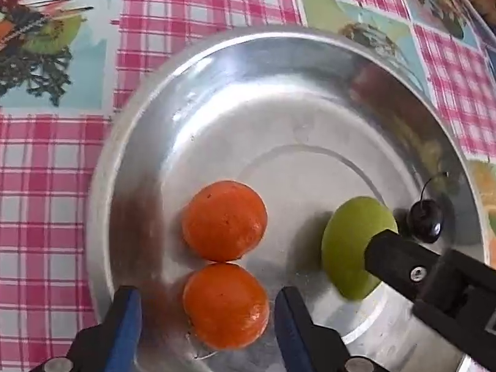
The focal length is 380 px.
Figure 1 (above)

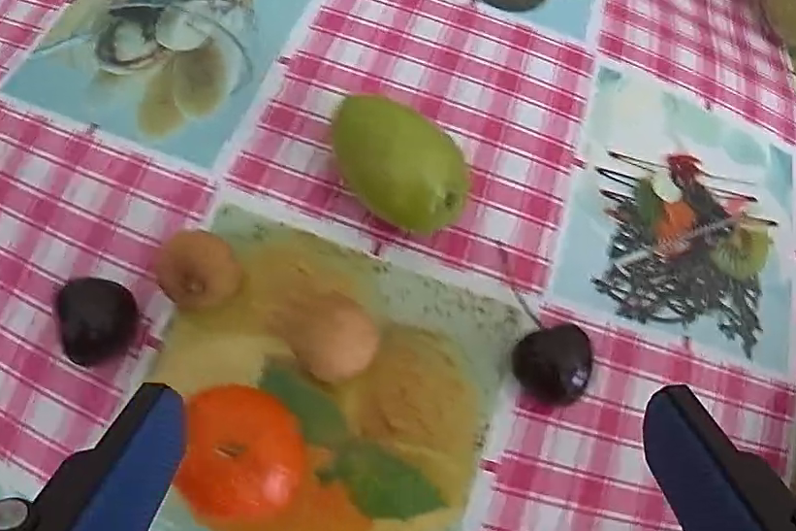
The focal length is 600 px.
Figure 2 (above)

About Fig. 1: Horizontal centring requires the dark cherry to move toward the left.
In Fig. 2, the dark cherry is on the left.
